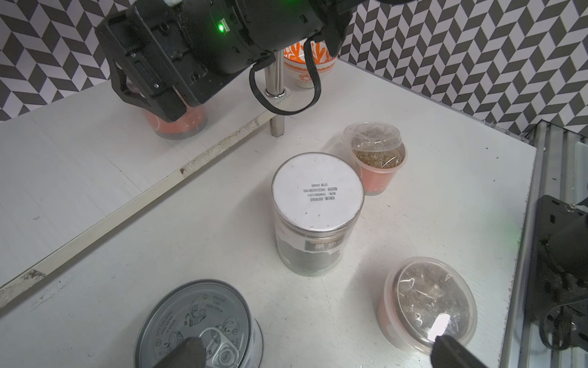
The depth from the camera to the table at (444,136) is 0.415 m.
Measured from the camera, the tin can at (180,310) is 0.166 m away.
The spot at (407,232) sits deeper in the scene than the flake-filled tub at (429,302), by 0.108 m.
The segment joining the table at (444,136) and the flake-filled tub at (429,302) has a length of 0.319 m.
